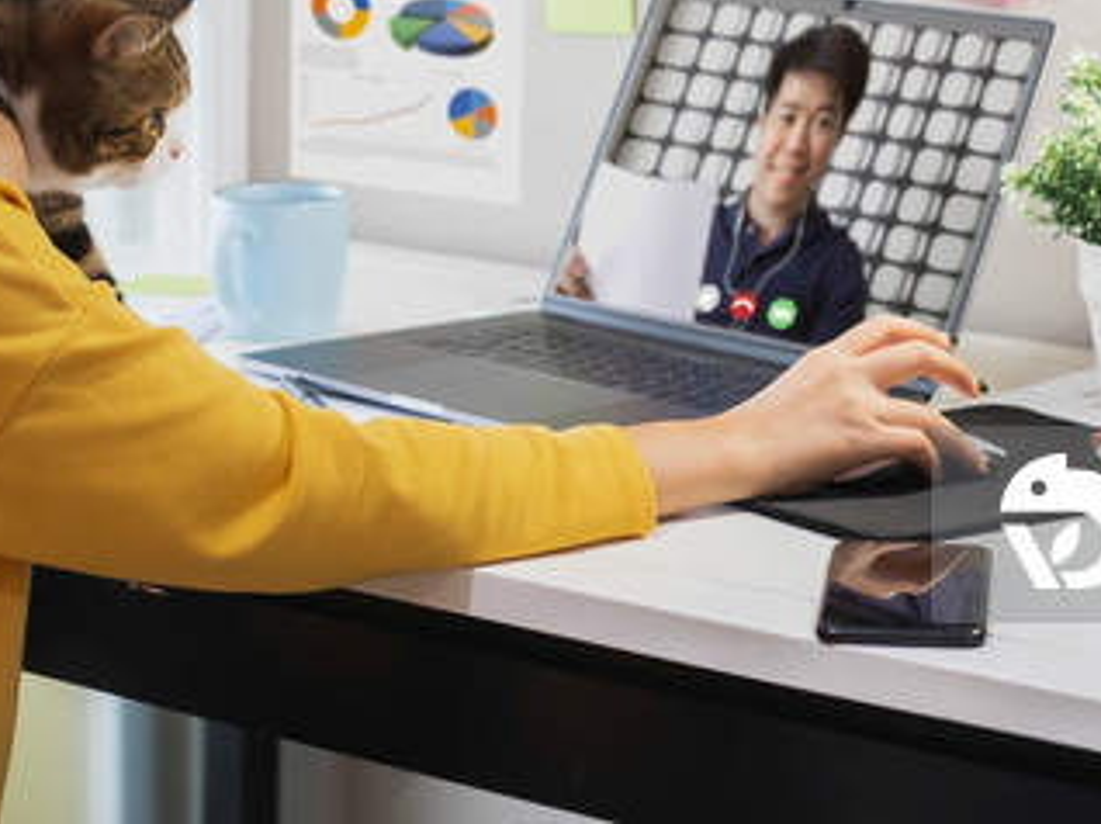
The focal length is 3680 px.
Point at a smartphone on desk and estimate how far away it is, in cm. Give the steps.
Location: (905, 593)
Opposite edges: (822, 597), (988, 590)
Span in pixels = √((988 − 822)² + (597 − 590)²) = 166 px
True span ≈ 8.5 cm
Depth = focal length × true span ÷ span in pixels = 3680 × 8.5 ÷ 166 = 188.4 cm
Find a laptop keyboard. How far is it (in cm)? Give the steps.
Location: (614, 361)
Opposite edges: (437, 337), (770, 382)
Span in pixels = √((770 − 437)² + (382 − 337)²) = 336 px
True span ≈ 21.0 cm
Depth = focal length × true span ÷ span in pixels = 3680 × 21.0 ÷ 336 = 230.0 cm
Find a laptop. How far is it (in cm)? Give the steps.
Location: (694, 174)
Opposite edges: (313, 396), (1054, 29)
Span in pixels = √((1054 − 313)² + (396 − 29)²) = 827 px
True span ≈ 52.7 cm
Depth = focal length × true span ÷ span in pixels = 3680 × 52.7 ÷ 827 = 234.5 cm
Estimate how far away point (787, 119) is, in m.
2.374
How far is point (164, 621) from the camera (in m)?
2.097
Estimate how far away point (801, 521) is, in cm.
199.5
